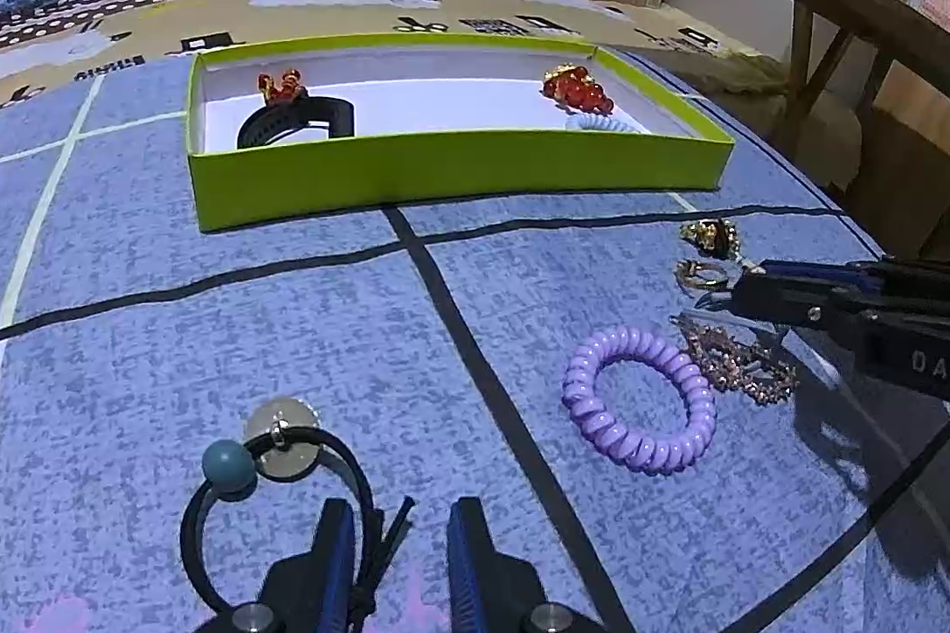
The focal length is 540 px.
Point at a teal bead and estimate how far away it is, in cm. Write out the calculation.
Pixel: (229, 467)
Endpoints: (212, 443), (244, 490)
Size in pixels = √((244 - 212)² + (490 - 443)²) = 57 px
Physical size ≈ 1.4 cm
Distance = focal length · physical size / size in pixels = 540 · 1.4 / 57 = 13.3 cm
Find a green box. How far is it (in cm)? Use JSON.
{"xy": [442, 72], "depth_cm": 31.4}
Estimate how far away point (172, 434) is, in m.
0.138
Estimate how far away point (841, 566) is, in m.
0.117
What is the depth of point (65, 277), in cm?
17.7
